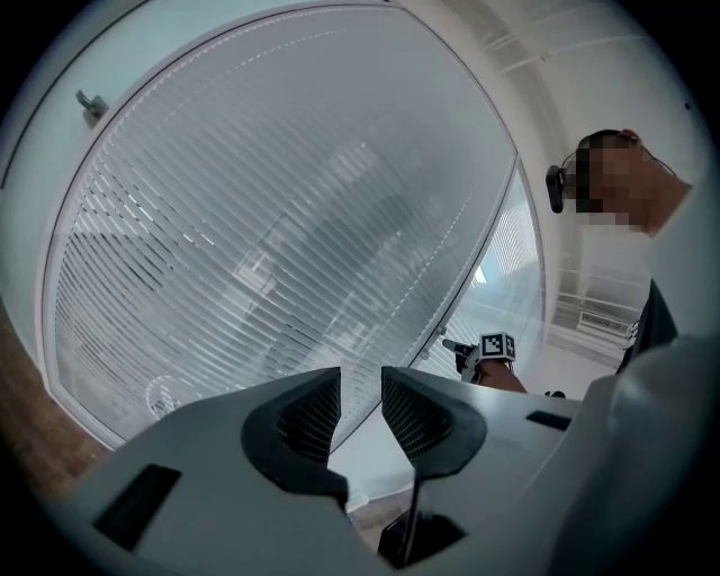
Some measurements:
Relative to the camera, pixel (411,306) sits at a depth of 0.45 m.
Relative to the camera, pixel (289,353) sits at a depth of 0.34 m.
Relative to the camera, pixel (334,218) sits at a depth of 0.32 m.
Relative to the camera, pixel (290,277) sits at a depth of 0.31 m.
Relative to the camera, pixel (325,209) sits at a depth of 0.31 m.
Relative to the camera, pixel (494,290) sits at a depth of 0.63 m.
